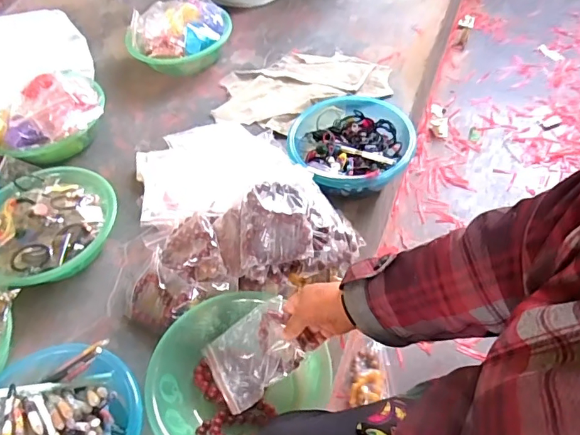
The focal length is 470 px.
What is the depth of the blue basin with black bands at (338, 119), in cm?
86.5
